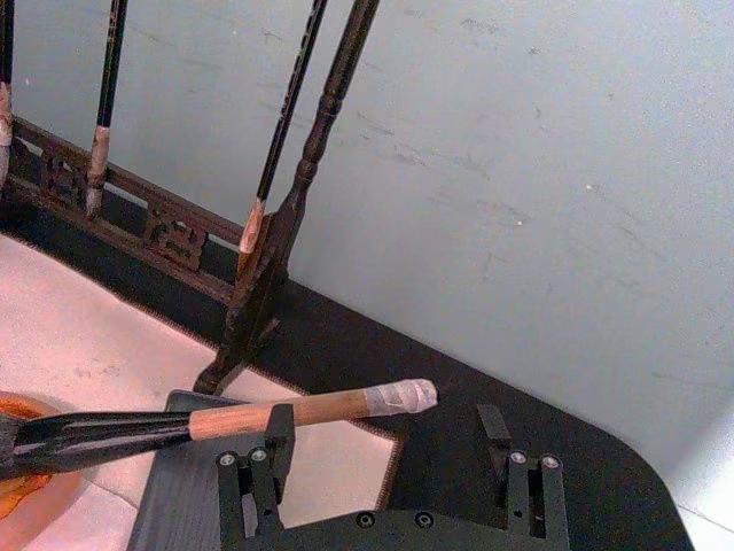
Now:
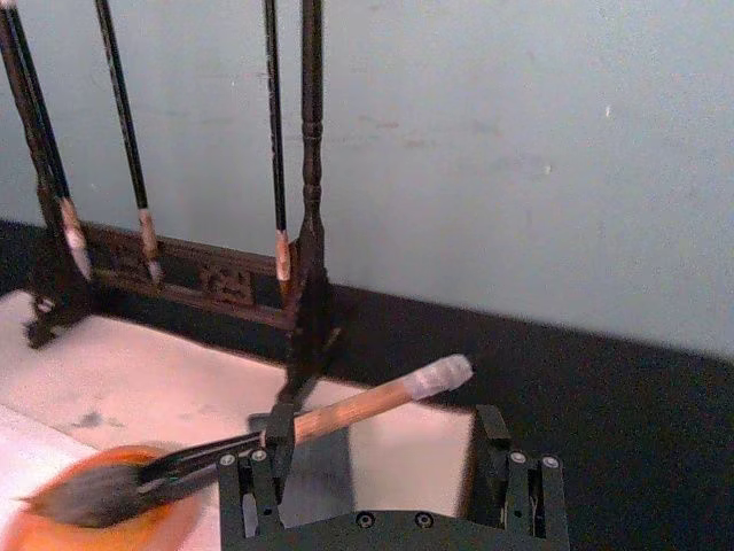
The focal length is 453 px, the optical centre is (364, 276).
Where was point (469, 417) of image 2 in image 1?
[392, 442]
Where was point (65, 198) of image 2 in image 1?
[4, 80]
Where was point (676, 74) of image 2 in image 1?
[652, 174]
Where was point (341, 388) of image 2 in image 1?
[266, 382]
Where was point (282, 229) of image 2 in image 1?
[263, 197]
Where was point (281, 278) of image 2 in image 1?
[243, 249]
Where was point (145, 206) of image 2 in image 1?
[106, 123]
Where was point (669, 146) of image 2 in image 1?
[627, 235]
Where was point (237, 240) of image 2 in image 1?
[183, 196]
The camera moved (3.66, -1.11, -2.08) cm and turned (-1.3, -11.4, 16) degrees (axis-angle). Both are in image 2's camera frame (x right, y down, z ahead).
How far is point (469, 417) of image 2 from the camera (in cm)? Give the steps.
In image 1: (392, 442)
Lens distortion: small
Without the rotation = (392, 442) rotated by (1.3, 11.4, -16) degrees = (529, 410)
Disparity in x = 529 − 469 = 60 px
Pixels from centre = 529 − 364 = 165 px
Depth = (focal length × move right − pixels from centre × move ahead) / disparity = (453 × 3.66 − 165 × (-2.08)) / 60 = (1657.98 − (-343.2)) / 60 = 2001.18 / 60 = 33.4 cm
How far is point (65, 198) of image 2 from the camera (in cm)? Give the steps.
In image 1: (4, 80)
Lens distortion: small
Without the rotation = (4, 80) rotated by (1.3, 11.4, -16) degrees = (95, 177)
Disparity in x = 95 − 65 = 30 px
Pixels from centre = 95 − 364 = -269 px
Depth = (focal length × move right − pixels from centre × move ahead) / disparity = (453 × 3.66 − (-269) × (-2.08)) / 30 = (1657.98 − 559.52) / 30 = 1098.46 / 30 = 36.6 cm
